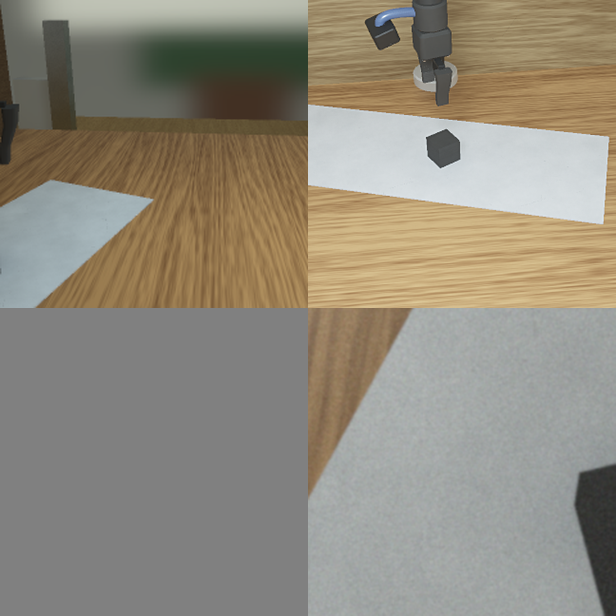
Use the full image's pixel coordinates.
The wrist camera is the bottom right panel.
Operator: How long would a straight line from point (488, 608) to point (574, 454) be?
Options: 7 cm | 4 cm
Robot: 7 cm
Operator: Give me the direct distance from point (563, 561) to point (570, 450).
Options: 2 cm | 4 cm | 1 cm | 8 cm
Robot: 4 cm
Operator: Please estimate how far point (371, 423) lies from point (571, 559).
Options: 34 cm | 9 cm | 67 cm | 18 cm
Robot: 9 cm
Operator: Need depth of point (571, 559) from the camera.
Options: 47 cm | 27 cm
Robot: 27 cm
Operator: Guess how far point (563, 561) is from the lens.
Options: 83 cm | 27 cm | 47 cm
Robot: 27 cm
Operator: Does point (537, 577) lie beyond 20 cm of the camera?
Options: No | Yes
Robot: Yes
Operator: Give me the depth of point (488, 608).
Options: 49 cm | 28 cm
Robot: 28 cm
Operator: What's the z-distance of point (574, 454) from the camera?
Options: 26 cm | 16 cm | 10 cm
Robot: 26 cm
